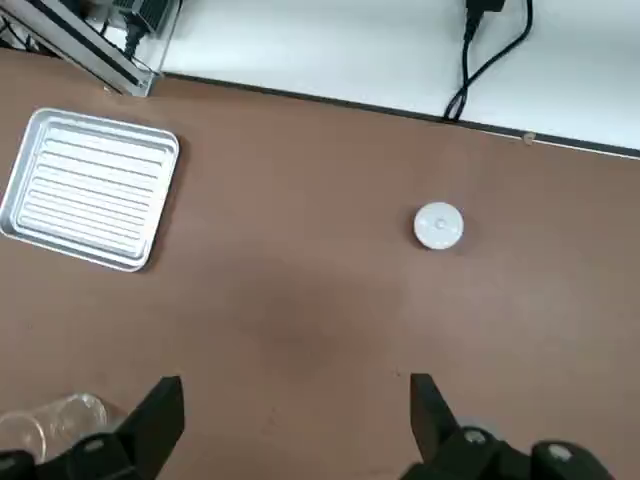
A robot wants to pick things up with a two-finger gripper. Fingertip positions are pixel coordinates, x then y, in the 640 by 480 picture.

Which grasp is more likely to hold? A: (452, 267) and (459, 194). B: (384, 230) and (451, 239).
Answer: A

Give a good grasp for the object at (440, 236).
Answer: [[408, 213], [463, 245]]

